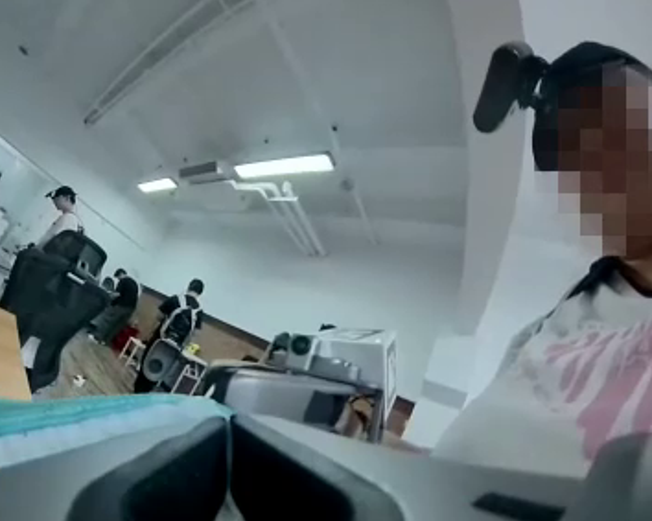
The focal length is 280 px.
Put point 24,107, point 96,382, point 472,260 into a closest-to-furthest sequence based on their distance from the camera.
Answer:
point 472,260, point 96,382, point 24,107

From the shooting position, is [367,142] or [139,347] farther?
[139,347]

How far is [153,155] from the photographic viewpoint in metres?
4.12

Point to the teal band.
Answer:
[58, 415]

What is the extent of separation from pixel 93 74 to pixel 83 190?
2163 mm

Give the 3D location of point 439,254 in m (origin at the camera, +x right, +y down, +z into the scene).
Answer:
(1.340, -0.072, 3.415)

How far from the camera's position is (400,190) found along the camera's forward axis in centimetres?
314.2

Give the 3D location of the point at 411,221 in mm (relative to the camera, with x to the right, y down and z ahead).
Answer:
(1023, -456, 3453)

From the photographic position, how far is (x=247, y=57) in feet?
7.80

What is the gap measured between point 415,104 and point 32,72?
5.78 metres

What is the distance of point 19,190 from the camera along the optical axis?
3.03 meters

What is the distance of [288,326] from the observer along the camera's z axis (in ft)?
11.39

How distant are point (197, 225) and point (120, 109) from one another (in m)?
2.61

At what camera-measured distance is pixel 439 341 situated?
2.64 metres

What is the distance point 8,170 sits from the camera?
280.8 centimetres

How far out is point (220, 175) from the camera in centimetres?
304.7

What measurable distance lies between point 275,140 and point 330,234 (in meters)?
1.49

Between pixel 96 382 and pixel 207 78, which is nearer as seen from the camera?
pixel 96 382
